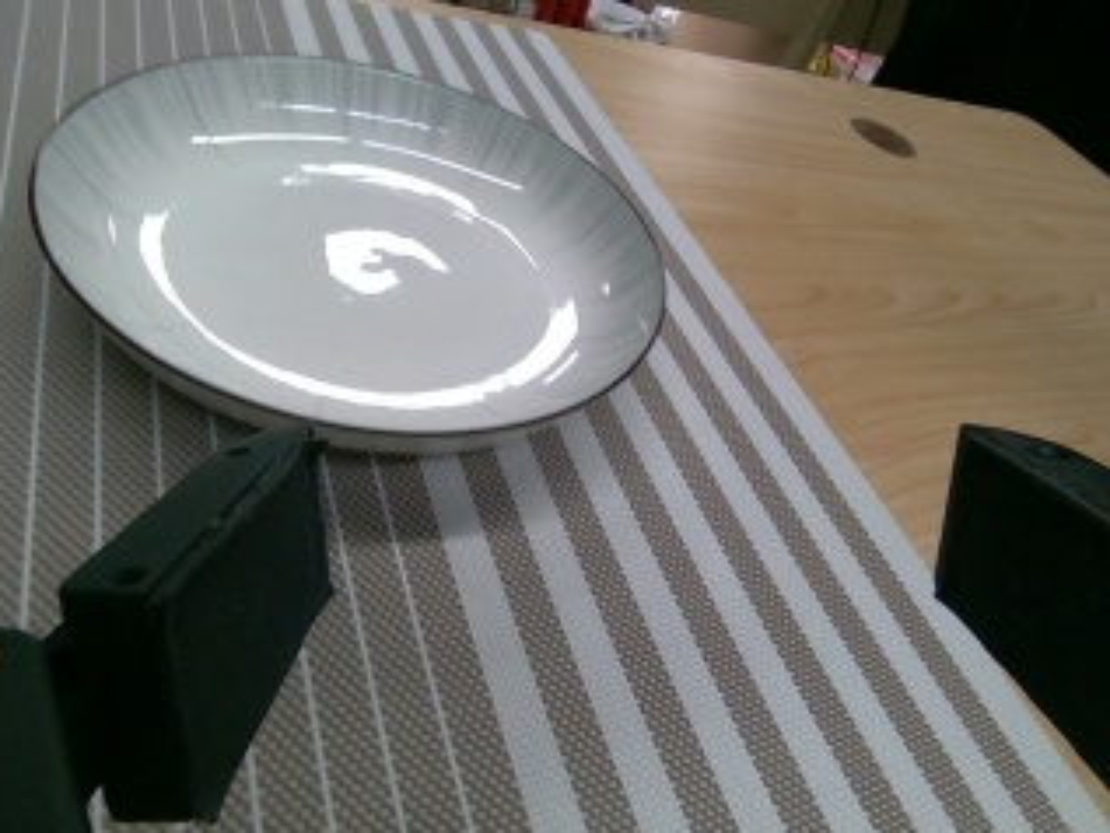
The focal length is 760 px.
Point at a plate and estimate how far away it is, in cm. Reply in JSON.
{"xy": [337, 243], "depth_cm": 25.3}
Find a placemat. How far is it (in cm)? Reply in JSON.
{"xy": [635, 645], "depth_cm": 18.8}
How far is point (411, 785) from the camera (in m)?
0.151
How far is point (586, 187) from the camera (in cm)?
27.8
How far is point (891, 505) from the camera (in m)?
0.254
